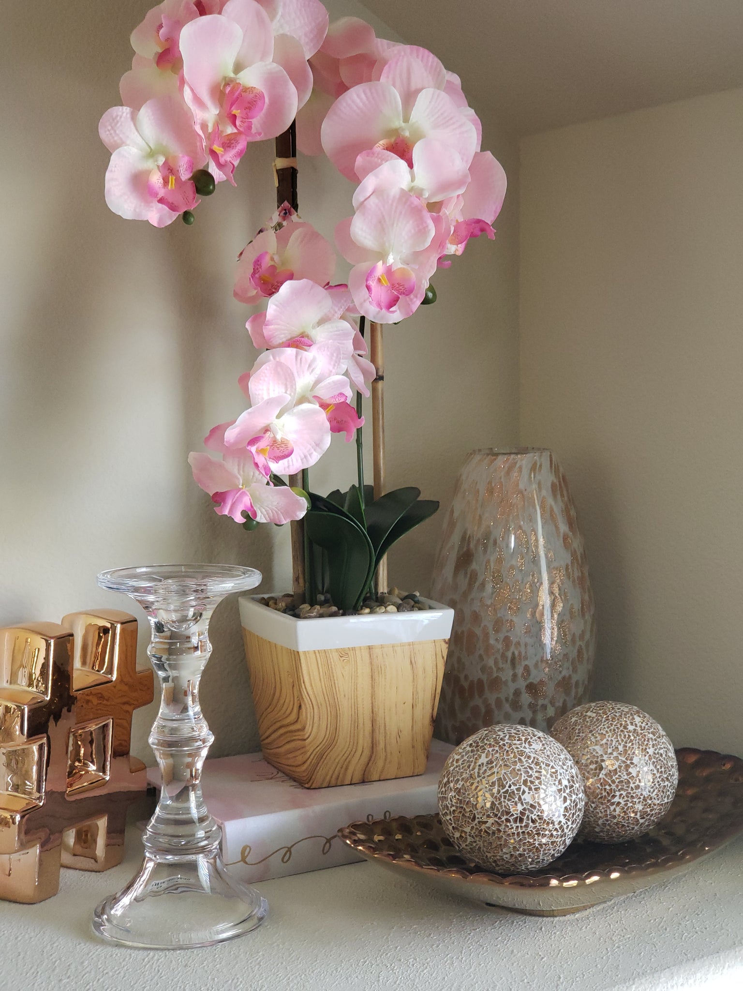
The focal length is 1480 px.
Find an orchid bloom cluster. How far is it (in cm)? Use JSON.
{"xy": [286, 374], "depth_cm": 89.9}
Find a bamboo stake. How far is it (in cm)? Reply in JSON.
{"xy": [281, 198], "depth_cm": 101.5}
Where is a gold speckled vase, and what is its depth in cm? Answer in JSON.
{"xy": [512, 596], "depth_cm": 107.4}
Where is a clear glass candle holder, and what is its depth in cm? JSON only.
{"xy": [179, 748], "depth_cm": 87.5}
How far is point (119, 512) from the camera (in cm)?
103.8
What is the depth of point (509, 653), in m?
1.072
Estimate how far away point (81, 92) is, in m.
1.006
